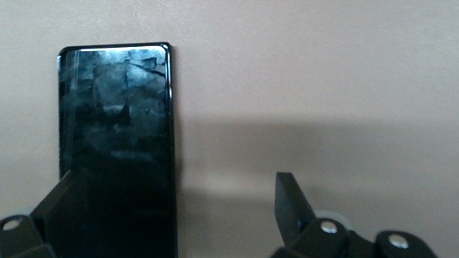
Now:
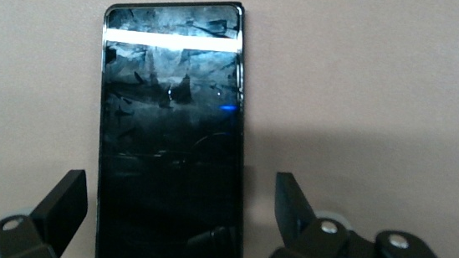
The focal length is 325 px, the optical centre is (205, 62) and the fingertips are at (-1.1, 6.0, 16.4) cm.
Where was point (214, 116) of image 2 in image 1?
[149, 136]
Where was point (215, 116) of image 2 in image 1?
[150, 135]
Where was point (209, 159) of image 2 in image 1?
[146, 168]
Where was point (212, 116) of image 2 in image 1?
[148, 135]
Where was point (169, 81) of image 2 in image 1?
[112, 109]
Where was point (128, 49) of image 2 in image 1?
[78, 83]
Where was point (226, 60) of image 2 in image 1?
[157, 90]
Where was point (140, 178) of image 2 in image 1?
[94, 187]
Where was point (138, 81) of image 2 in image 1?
[88, 110]
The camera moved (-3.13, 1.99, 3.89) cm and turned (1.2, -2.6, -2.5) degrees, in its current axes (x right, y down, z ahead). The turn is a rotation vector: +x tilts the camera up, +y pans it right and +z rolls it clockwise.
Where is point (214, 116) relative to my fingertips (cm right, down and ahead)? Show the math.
Match in image 1: (149, 136)
Lens distortion: small
Corrected for the turn = (149, 136) rotated by (-1.2, 2.6, 2.5) degrees = (161, 140)
Shift in x = 161 − 214 = -53 px
Pixels from centre = 161 − 205 = -44 px
Depth = (focal length × move right − pixels from centre × move ahead) ÷ shift = (325 × (-3.13) − (-44) × 3.89) ÷ (-53) = (-1017.25 − (-171.16)) ÷ (-53) = -846.09 ÷ (-53) = 16.0 cm
Right of the camera = (x − centre x) × depth ÷ focal length = (214 − 205) × 16.0 ÷ 325 = 0.4 cm
Down from the camera = (y − centre y) × depth ÷ focal length = (116 − 62) × 16.0 ÷ 325 = 2.7 cm
From the fingertips = (right, down, depth) − fingertips = (0.4, 2.7, 16.0) − (-1.1, 6.0, 16.4) = (1.5, -3.3, -0.4) cm
Is that point where the fingertips would close? no
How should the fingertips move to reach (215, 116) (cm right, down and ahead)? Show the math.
Match in image 1: (150, 135)
Lens distortion: small
Corrected for the turn = (150, 135) rotated by (-1.2, 2.6, 2.5) degrees = (162, 140)
Shift in x = 162 − 215 = -53 px
Pixels from centre = 162 − 205 = -43 px
Depth = (focal length × move right − pixels from centre × move ahead) ÷ shift = (325 × (-3.13) − (-43) × 3.89) ÷ (-53) = (-1017.25 − (-167.27)) ÷ (-53) = -849.98 ÷ (-53) = 16.0 cm
Right of the camera = (x − centre x) × depth ÷ focal length = (215 − 205) × 16.0 ÷ 325 = 0.5 cm
Down from the camera = (y − centre y) × depth ÷ focal length = (116 − 62) × 16.0 ÷ 325 = 2.7 cm
From the fingertips = (right, down, depth) − fingertips = (0.5, 2.7, 16.0) − (-1.1, 6.0, 16.4) = (1.6, -3.3, -0.4) cm
Is that point where the fingertips would close? no
